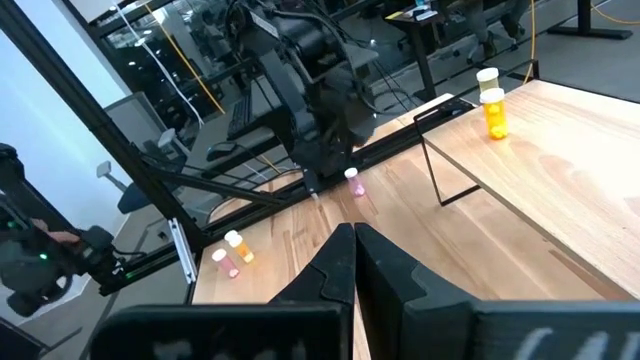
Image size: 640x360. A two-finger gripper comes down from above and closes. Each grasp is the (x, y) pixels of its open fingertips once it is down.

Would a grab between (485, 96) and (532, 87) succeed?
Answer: No

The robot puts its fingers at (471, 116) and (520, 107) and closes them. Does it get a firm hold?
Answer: Yes

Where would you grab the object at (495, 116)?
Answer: [[475, 119], [516, 112]]

